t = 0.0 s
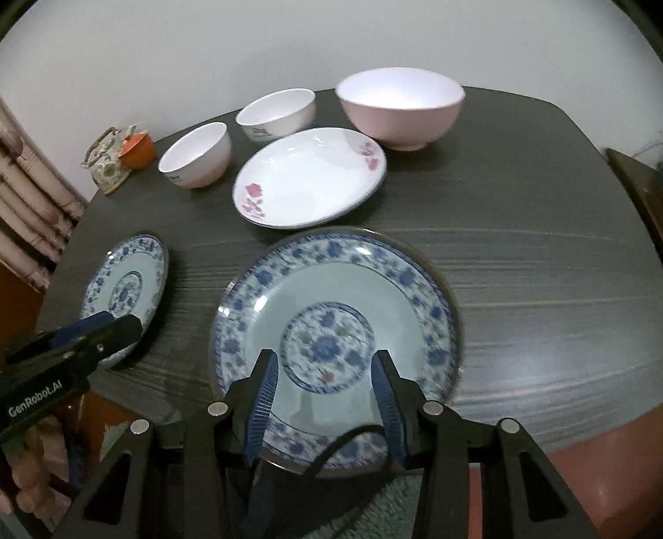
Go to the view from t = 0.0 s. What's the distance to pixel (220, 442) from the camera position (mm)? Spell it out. Sixty-two millimetres
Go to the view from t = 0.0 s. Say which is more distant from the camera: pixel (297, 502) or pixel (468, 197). Pixel (468, 197)
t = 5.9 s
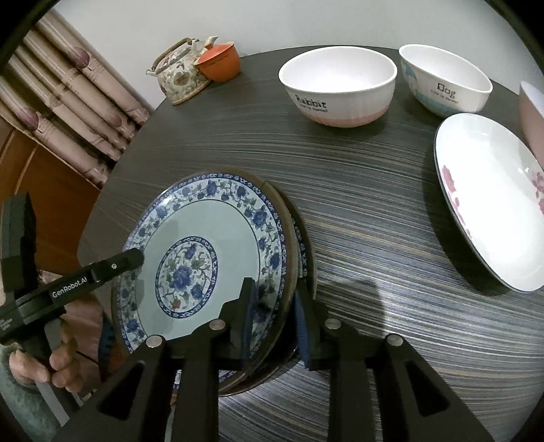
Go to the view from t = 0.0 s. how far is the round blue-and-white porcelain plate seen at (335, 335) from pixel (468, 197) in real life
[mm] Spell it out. One hundred ninety-one millimetres
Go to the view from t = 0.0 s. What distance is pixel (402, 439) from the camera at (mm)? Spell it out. Sixty-five millimetres
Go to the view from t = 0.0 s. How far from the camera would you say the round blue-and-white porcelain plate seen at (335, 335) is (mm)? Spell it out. One hundred ninety-six millimetres
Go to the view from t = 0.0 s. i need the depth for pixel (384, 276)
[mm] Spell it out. Two hundred nine millimetres
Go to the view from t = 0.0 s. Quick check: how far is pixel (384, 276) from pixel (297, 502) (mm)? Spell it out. One hundred eighty-six millimetres
